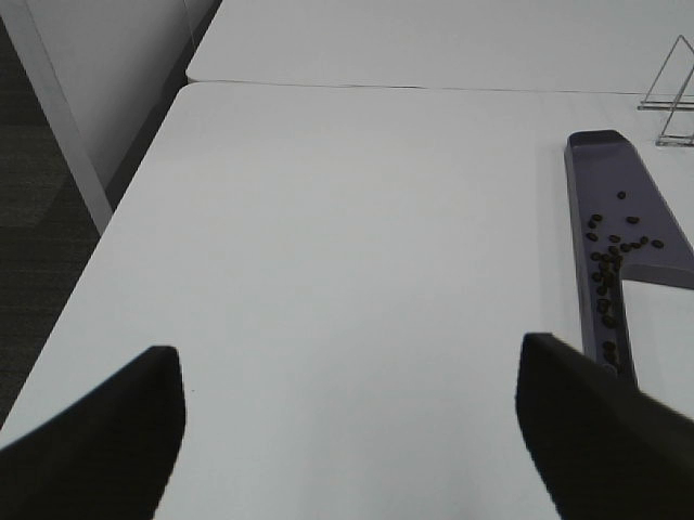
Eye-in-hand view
depth reading for the spot at (65,477): 7.3cm
farther from lens, the spot at (563,481) or the spot at (490,276): The spot at (490,276)
the spot at (433,356) range from camera: 41.1cm
Euclidean the spot at (131,425)–the spot at (365,165): 48.8cm
